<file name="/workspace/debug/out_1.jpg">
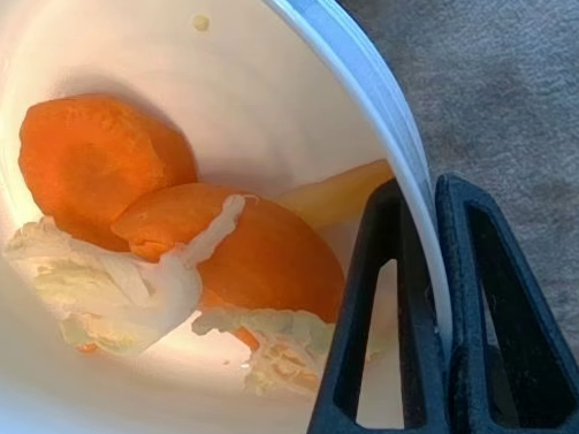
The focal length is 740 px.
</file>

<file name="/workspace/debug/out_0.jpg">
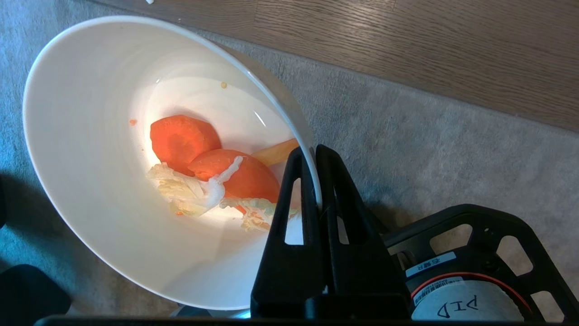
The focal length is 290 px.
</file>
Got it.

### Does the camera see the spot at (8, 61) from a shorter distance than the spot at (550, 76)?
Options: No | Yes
No

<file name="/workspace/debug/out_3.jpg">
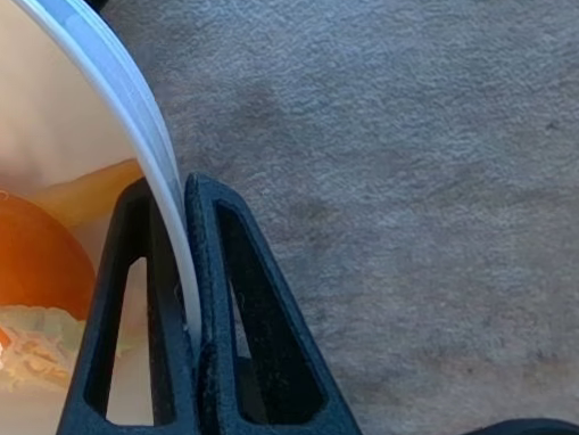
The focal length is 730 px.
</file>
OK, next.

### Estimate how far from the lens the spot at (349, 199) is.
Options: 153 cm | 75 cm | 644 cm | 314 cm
75 cm

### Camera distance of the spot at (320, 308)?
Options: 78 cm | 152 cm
78 cm

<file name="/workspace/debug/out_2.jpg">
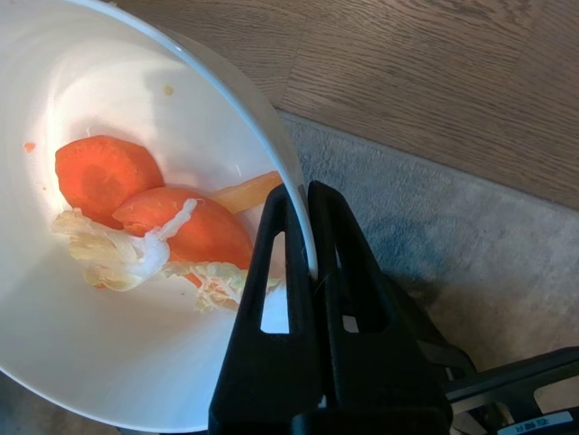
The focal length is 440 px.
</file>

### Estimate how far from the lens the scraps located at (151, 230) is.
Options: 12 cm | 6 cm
12 cm

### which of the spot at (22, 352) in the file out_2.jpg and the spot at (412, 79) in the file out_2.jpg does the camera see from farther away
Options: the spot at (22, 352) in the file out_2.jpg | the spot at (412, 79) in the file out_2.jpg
the spot at (412, 79) in the file out_2.jpg

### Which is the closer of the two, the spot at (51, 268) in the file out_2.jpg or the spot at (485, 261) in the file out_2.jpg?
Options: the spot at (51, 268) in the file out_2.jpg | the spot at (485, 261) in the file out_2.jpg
the spot at (51, 268) in the file out_2.jpg

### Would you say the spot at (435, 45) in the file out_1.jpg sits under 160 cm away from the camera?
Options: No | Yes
Yes

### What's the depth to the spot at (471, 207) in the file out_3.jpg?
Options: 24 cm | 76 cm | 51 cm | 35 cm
76 cm

